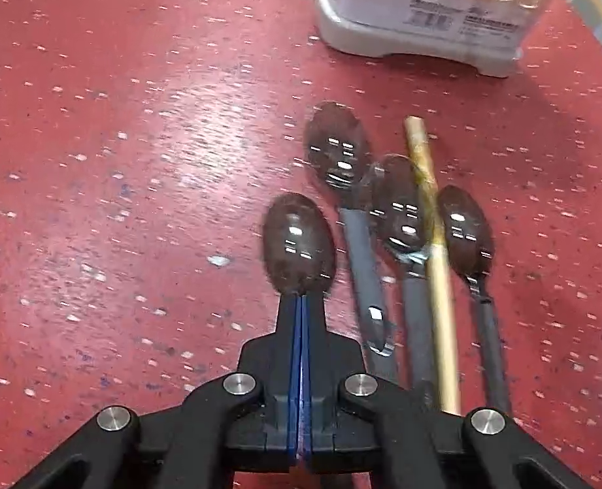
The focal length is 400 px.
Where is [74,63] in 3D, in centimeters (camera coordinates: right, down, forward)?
(-16.0, -12.2, 23.0)

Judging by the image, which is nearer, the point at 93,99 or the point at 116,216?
the point at 116,216

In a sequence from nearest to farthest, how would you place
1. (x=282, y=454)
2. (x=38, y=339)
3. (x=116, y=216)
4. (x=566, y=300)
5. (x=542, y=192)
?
(x=282, y=454), (x=38, y=339), (x=116, y=216), (x=566, y=300), (x=542, y=192)

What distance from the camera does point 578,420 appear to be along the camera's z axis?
0.178 m

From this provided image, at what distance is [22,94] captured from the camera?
21.1 centimetres

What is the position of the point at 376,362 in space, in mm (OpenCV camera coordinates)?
(32, 52, 169)

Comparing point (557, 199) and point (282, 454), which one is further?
point (557, 199)

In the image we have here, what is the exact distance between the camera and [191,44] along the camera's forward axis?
0.256 meters

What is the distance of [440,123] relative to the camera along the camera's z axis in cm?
26.2

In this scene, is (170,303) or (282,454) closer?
(282,454)

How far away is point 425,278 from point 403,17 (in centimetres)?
16.8

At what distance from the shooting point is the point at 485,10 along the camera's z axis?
0.717ft

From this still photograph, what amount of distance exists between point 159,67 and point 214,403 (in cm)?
23.6

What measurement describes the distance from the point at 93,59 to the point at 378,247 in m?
0.229

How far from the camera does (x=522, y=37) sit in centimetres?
24.4

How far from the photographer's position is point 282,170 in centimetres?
21.8

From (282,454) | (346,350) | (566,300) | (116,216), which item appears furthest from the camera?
(566,300)

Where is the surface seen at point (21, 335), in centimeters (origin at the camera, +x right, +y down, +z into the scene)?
(-12.8, 4.6, 15.1)

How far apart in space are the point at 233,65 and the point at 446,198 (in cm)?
16.4

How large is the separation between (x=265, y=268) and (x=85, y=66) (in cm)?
19.2

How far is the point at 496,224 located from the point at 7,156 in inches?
11.80

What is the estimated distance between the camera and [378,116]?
0.253 metres

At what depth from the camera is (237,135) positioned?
0.735 ft
